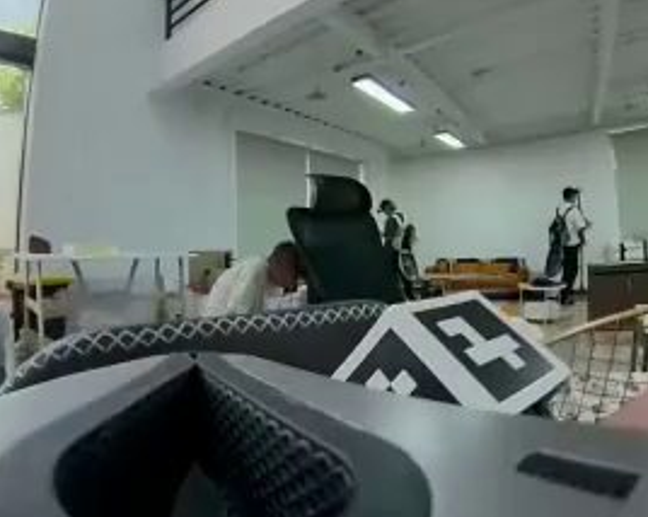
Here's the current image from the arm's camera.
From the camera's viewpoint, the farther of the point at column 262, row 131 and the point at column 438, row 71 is the point at column 262, row 131.
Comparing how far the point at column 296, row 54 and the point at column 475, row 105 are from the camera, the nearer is the point at column 296, row 54.
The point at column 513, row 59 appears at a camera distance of 12 feet.
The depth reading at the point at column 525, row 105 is 16 feet.
